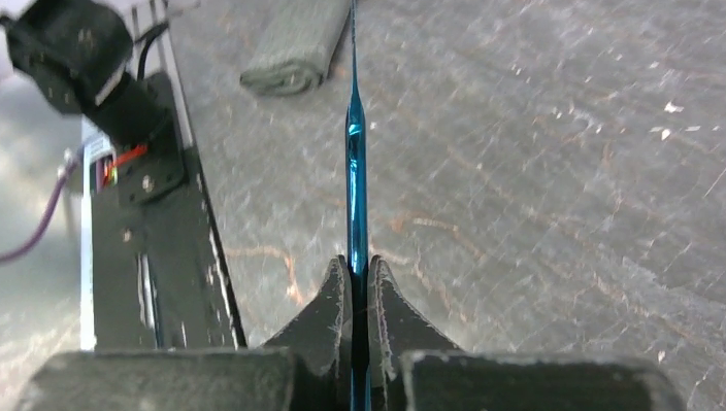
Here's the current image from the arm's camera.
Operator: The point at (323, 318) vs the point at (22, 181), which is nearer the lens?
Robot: point at (323, 318)
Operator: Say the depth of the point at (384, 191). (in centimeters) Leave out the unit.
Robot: 35.3
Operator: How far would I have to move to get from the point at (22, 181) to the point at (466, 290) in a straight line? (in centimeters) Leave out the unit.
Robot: 50.9
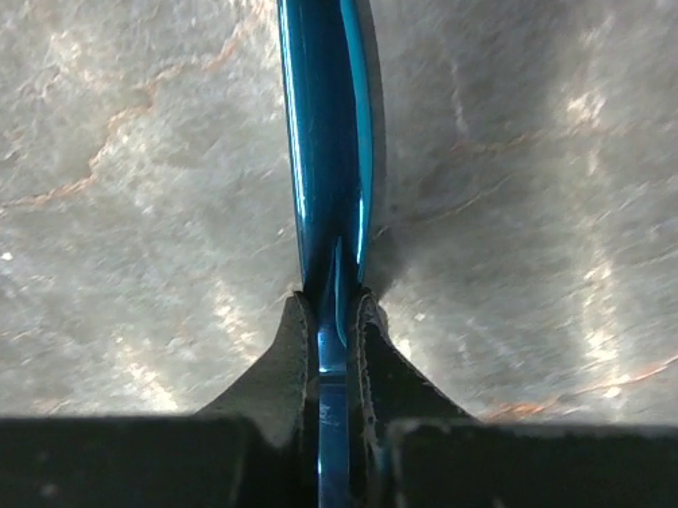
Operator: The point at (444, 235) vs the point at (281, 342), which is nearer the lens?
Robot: point at (281, 342)
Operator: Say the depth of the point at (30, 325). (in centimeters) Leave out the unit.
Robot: 19.8
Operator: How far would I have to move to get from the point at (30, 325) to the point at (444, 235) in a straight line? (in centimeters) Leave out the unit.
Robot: 14.6
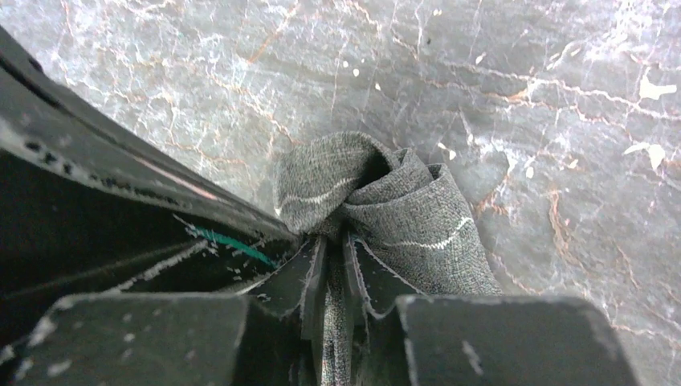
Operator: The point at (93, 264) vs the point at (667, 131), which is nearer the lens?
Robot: point at (93, 264)
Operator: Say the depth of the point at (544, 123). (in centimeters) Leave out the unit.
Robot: 14.0
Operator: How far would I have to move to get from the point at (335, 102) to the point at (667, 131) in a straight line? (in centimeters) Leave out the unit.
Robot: 13.2
